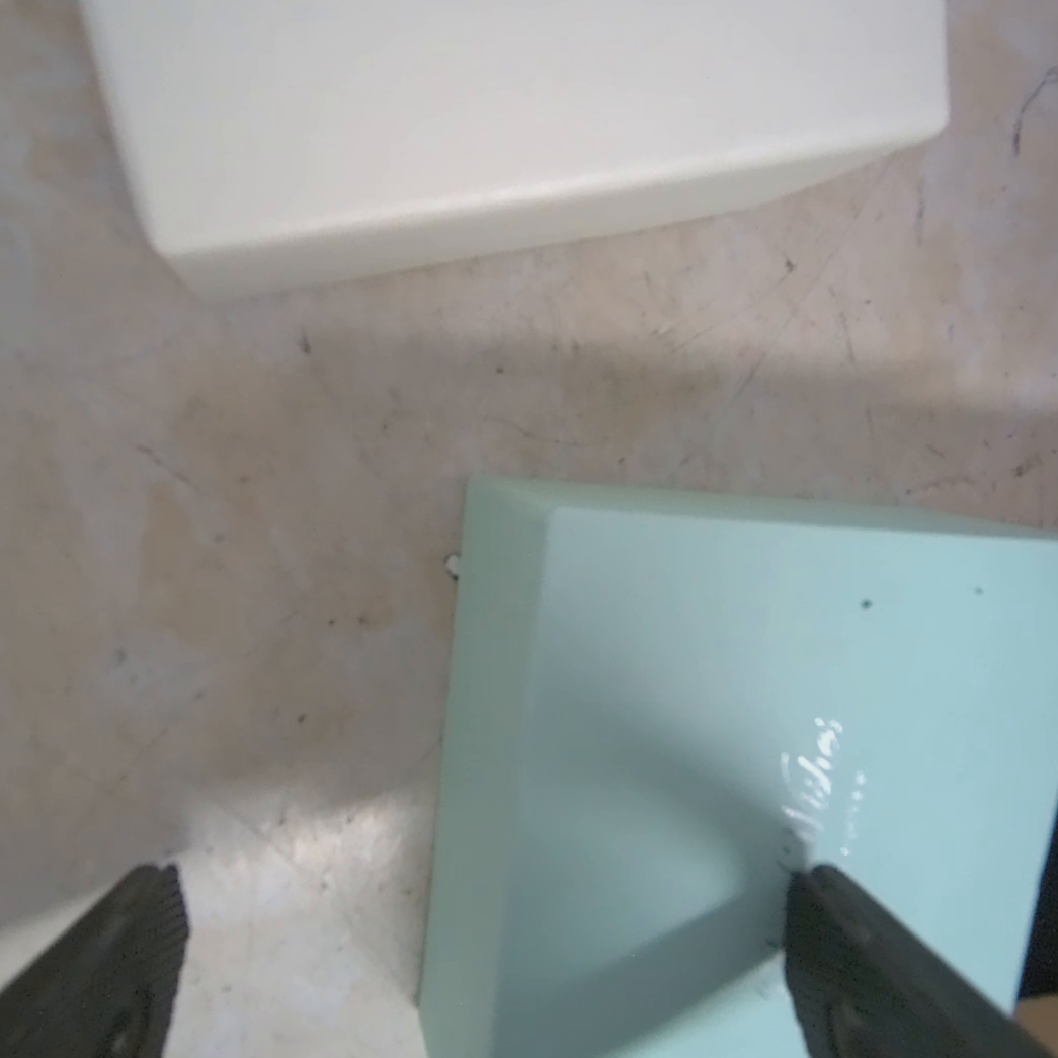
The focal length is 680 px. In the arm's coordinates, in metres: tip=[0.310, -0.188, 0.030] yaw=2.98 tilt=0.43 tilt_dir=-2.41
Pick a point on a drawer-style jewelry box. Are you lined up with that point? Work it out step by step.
Drawer-style jewelry box: pixel (784, 690)
Spot straight below the gripper: (463, 888)
Offset right in the image ≈ 0.036 m
Offset up in the image ≈ 0.030 m
Image right, in the arm's axes = (cos(yaw), sin(yaw)) = (cos(2.98), sin(2.98)) = (-0.987, 0.161)
Image up, in the arm's axes = (-sin(yaw), cos(yaw)) = (-0.161, -0.987)
Move = offset right × image right + offset up × image up = 0.036 × (-0.987, 0.161) + 0.030 × (-0.161, -0.987) = (-0.040, -0.024) m
Goal = tip + move = (0.310, -0.188) + (-0.040, -0.024) = (0.270, -0.212) m
Distance to move = √((-0.040)² + (-0.024)²) = 0.047 m
Lined up (within 0.02 m)? 0.047 ≥ 0.02, so no
